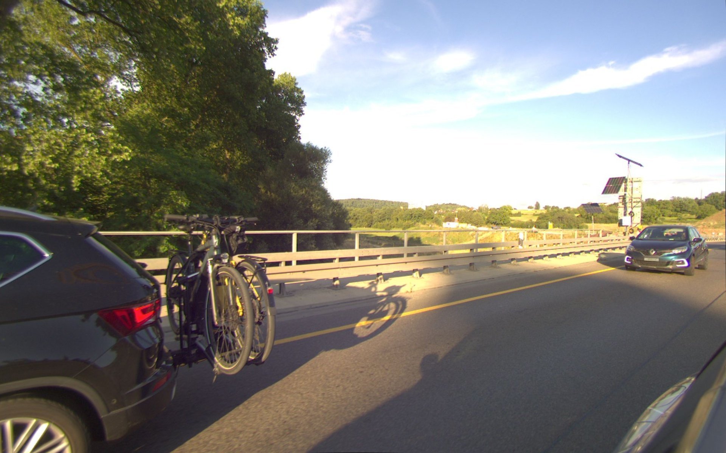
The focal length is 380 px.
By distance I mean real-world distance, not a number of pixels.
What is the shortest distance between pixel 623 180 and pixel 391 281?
83.0 ft

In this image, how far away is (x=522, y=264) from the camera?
1327 cm

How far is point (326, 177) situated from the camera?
43.7 metres

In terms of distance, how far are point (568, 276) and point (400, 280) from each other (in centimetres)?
537

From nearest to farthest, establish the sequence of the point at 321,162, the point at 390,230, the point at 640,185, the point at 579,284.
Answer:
the point at 579,284, the point at 390,230, the point at 640,185, the point at 321,162

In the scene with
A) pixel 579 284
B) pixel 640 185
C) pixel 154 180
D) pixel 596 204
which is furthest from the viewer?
pixel 596 204

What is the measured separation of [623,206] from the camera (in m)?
27.0

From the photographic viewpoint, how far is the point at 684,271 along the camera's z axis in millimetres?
12204

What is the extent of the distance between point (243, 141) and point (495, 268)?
4053 centimetres

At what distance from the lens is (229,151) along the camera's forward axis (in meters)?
49.3

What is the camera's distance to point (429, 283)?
9041 mm

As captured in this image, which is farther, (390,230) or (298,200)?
(298,200)

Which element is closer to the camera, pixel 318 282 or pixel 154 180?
pixel 318 282

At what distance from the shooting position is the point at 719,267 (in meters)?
13.6

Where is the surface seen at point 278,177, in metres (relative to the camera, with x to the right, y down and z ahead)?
(-8.91, -4.80, 41.70)

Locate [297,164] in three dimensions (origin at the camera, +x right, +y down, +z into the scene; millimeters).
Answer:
(-6634, -6016, 40915)

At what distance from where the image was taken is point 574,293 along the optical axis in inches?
325

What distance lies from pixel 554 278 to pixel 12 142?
18.8 metres

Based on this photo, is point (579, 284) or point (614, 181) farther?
point (614, 181)

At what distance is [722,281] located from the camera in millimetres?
10065

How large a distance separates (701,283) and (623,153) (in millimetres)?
20418

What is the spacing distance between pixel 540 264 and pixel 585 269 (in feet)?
4.56

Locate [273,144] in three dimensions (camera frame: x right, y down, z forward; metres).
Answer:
(-12.91, -11.46, 57.13)
